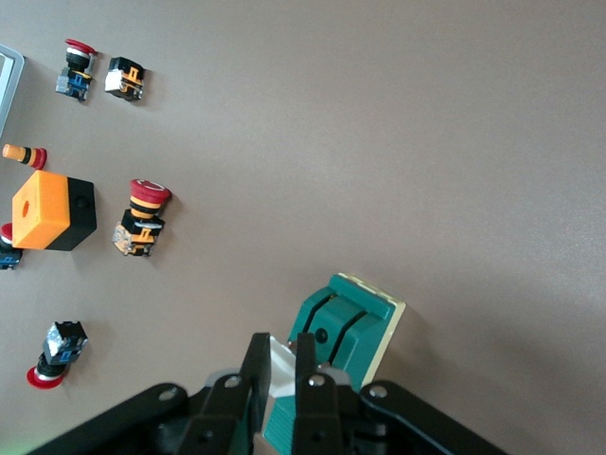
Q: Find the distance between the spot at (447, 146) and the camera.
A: Roughly 23cm from the viewpoint.
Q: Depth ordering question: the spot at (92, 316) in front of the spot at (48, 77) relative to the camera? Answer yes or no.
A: Yes
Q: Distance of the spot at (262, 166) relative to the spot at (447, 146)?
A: ~15cm
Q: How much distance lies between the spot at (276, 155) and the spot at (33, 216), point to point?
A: Looks like 32cm.
